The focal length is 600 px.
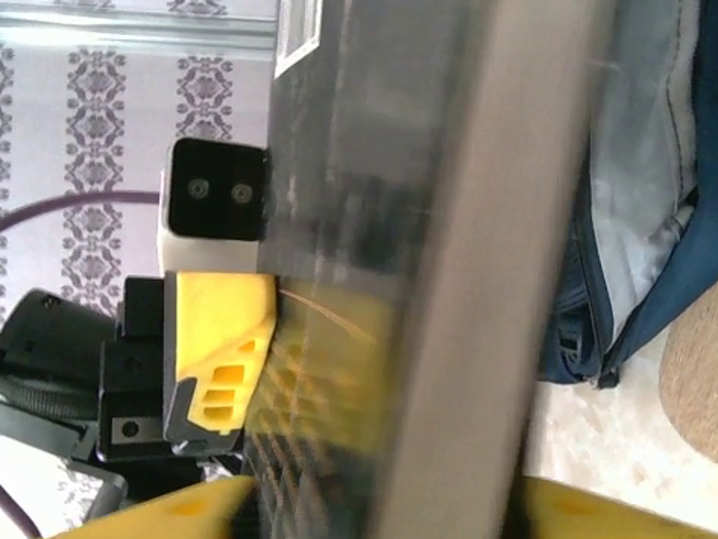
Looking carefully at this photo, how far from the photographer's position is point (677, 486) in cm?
34.0

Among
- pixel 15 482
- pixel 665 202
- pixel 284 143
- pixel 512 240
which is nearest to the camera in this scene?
pixel 512 240

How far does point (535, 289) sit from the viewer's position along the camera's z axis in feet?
0.203

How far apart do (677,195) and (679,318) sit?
73mm

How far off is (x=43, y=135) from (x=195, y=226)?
24.78 inches

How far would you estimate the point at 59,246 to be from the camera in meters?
0.750

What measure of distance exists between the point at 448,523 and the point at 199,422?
14.4cm

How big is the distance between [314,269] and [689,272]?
0.656ft

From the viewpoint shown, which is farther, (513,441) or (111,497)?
(111,497)

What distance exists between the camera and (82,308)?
302 millimetres

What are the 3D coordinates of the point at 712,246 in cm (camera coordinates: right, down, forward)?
(14.5, -0.9, 23.8)

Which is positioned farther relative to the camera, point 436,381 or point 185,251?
point 185,251

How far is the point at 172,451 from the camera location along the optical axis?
0.223 meters

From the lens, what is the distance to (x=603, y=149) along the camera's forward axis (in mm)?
250

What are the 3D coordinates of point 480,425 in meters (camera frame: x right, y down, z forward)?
(0.013, 0.017, 0.063)

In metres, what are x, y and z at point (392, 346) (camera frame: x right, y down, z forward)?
(0.004, 0.009, 0.070)

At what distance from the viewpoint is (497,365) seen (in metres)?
0.063

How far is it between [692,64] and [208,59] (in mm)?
684

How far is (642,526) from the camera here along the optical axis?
7.1cm

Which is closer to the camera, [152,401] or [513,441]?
[513,441]

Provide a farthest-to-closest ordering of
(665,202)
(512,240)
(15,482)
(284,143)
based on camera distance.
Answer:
(15,482), (665,202), (284,143), (512,240)

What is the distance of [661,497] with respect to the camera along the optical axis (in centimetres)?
35.6

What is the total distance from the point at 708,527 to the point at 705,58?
24.7 cm
